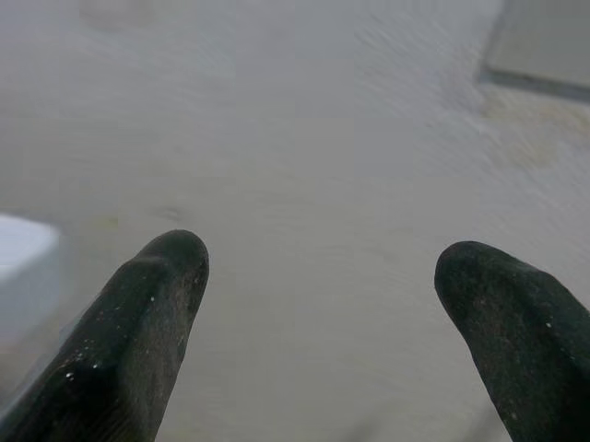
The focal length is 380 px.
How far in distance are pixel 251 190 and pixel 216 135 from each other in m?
0.046

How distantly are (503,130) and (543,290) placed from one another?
0.601 feet

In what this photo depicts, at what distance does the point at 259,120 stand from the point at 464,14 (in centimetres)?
13.4

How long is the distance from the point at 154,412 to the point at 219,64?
21.9cm

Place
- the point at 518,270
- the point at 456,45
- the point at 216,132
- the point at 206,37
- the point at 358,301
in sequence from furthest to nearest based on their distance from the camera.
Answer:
the point at 358,301 → the point at 216,132 → the point at 206,37 → the point at 456,45 → the point at 518,270

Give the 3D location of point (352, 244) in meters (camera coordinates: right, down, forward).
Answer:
(0.040, 0.018, 0.280)

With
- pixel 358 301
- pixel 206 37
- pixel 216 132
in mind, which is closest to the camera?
pixel 206 37

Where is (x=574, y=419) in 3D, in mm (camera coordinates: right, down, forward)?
(44, 32, 59)

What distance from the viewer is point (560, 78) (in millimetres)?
205

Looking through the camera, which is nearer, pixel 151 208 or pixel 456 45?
pixel 456 45

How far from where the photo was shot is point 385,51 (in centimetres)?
21.8

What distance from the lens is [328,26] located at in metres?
0.218

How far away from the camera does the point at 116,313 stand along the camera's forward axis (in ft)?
0.205

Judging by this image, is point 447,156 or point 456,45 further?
point 447,156

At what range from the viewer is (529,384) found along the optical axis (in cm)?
6.7

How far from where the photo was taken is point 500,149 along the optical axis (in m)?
0.228

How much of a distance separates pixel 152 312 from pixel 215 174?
0.221 meters

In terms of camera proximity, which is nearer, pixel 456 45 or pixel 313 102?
pixel 456 45

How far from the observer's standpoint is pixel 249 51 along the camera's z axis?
23.3 cm

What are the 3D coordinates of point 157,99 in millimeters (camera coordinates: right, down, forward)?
(-98, -84, 259)

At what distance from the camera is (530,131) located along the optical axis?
22.0cm

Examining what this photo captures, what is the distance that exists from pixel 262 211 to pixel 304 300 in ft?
0.283

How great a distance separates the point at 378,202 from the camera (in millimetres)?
261
